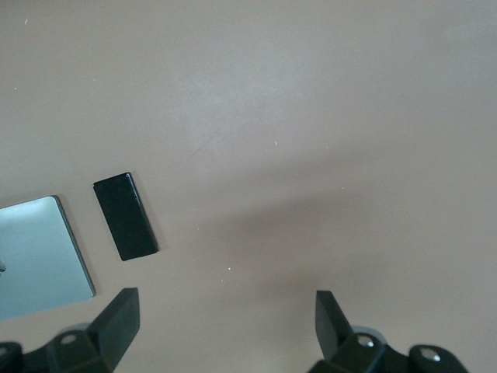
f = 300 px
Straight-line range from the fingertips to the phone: 17.6 in.
